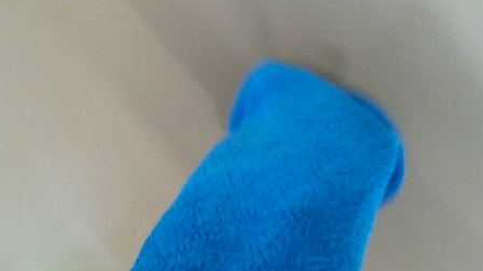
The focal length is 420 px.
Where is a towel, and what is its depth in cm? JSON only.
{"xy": [257, 249], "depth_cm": 13.7}
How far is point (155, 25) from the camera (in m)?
0.365
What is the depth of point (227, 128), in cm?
37.7
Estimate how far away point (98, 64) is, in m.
0.403
